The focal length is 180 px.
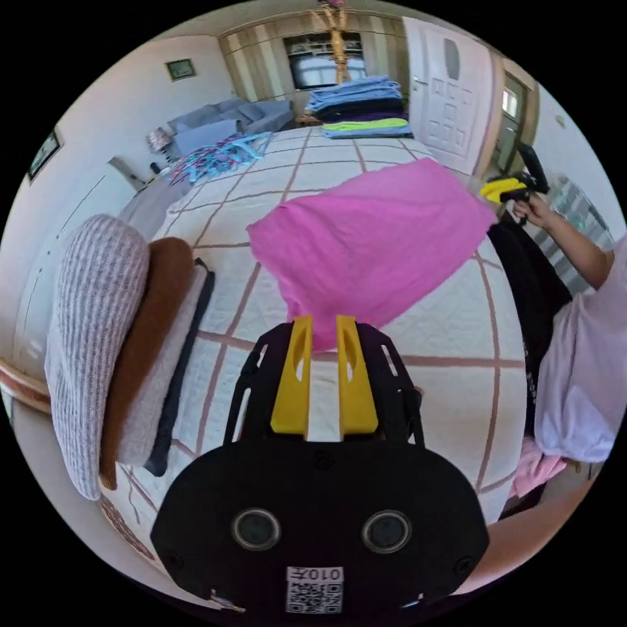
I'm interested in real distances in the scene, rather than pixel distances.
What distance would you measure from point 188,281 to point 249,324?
11.9cm

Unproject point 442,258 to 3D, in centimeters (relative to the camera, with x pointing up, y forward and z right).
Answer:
(10.5, 26.0, 21.7)

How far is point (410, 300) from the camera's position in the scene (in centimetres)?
24.6

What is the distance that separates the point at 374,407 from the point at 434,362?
0.20 meters

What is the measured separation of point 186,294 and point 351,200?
33.8 centimetres

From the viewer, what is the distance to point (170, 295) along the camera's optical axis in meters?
0.20

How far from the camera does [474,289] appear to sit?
23.8 centimetres

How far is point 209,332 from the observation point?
27.4 cm

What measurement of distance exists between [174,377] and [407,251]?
423 millimetres

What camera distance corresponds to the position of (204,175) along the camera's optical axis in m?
0.57

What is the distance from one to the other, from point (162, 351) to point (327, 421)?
0.795ft

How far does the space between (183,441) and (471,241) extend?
2.099 feet

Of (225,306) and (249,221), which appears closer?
(225,306)

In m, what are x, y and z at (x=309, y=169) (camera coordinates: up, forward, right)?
(0.455, 0.444, -0.018)

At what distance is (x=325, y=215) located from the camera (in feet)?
0.98

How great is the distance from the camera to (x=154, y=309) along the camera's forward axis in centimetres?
18.4

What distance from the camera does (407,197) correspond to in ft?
1.03

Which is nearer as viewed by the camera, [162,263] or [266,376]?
[266,376]

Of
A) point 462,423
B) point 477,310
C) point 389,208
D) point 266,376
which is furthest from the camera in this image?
point 389,208

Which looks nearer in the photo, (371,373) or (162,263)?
(371,373)

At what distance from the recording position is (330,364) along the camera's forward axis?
0.23m

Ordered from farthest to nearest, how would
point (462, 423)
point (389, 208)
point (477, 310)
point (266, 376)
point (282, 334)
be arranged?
point (389, 208)
point (477, 310)
point (462, 423)
point (282, 334)
point (266, 376)

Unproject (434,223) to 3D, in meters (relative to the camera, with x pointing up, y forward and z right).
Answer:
(0.190, 0.284, 0.232)
